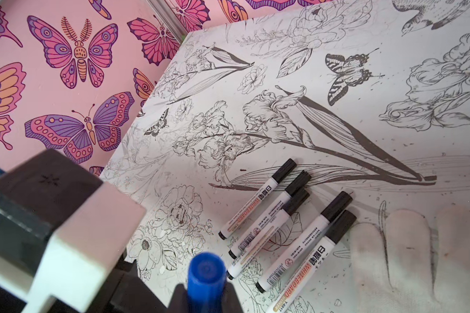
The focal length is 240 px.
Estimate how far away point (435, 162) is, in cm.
23.1
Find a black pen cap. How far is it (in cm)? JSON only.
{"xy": [346, 219], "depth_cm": 24.7}
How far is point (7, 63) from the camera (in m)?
0.558
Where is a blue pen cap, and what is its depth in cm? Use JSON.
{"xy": [206, 266], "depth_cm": 8.2}
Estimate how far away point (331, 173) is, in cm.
28.7
